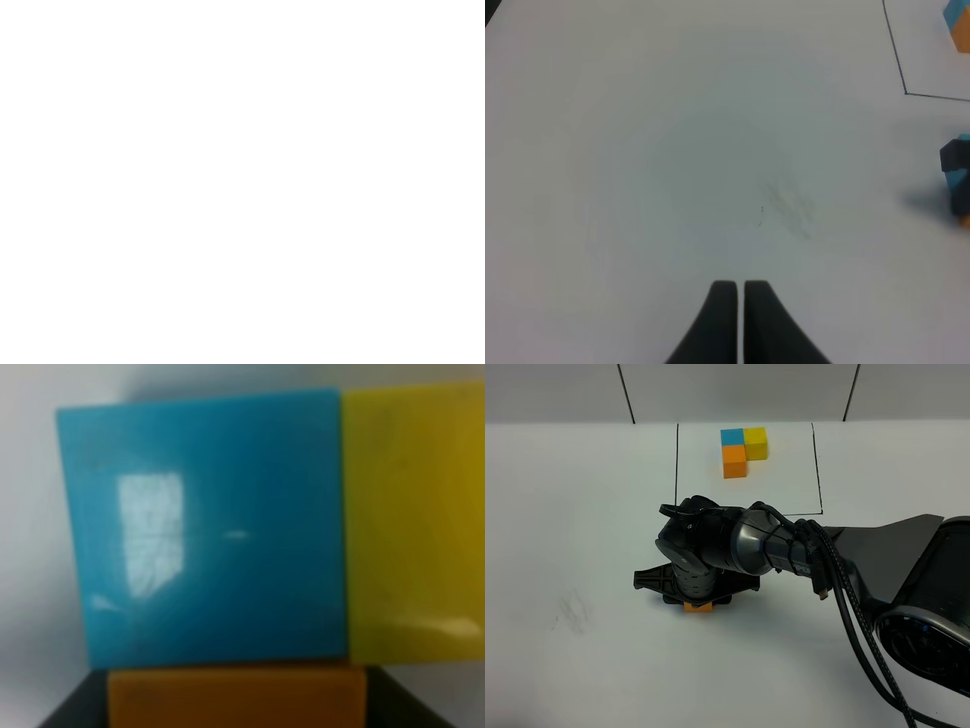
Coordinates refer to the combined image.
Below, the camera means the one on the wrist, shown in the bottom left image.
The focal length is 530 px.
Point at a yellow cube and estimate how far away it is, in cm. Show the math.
Position in the image: (415, 524)
Endpoints: (413, 387), (413, 663)
Apparent span = 663 - 387 = 276 px
Actual span: about 4.4 cm
Distance = focal length * actual span / apparent span = 530 * 4.4 / 276 = 8.4 cm
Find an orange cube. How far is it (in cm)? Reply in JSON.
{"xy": [236, 703], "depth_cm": 8.9}
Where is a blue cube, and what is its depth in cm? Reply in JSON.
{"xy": [206, 529], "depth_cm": 8.5}
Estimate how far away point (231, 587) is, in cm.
8.6
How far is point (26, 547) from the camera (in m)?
0.125
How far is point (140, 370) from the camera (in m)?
0.123
